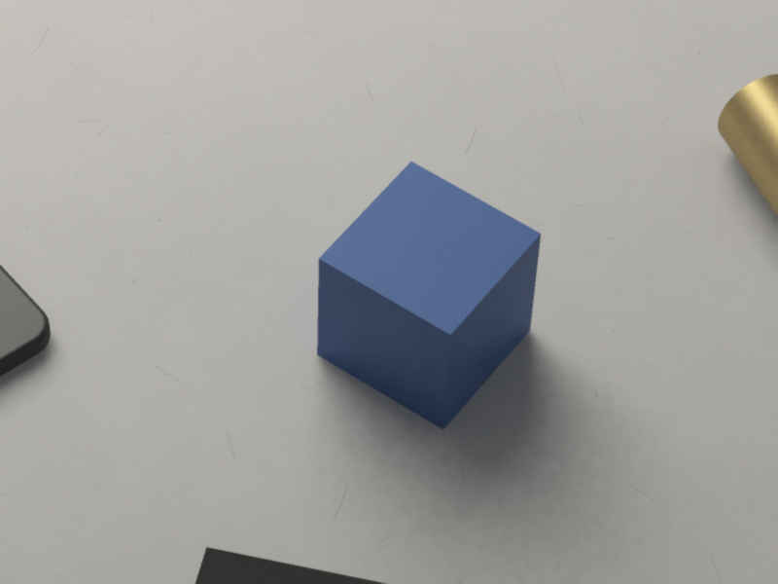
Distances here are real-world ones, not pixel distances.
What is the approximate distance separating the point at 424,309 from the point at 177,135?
0.505 ft

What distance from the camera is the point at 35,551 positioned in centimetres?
91.8

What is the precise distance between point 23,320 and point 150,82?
12.2 centimetres

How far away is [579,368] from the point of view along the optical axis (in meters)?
0.970

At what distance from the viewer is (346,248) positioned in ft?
3.058

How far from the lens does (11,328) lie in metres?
0.963

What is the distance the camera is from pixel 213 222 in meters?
1.005

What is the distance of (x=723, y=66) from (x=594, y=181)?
76mm

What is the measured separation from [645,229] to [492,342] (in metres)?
0.089

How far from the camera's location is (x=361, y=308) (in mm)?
933

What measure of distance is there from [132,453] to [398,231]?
114 millimetres

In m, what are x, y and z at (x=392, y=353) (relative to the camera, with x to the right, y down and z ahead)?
(0.001, 0.020, 0.940)

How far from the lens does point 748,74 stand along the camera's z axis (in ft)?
3.463

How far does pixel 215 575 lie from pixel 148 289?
0.157 metres

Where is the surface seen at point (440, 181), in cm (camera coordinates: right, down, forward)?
(1.7, -3.7, 95.1)

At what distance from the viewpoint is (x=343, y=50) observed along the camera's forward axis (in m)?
1.057

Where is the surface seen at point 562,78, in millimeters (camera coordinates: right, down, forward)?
(64, -78, 1052)

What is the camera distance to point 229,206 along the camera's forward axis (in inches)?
39.73

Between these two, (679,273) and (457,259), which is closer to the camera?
(457,259)
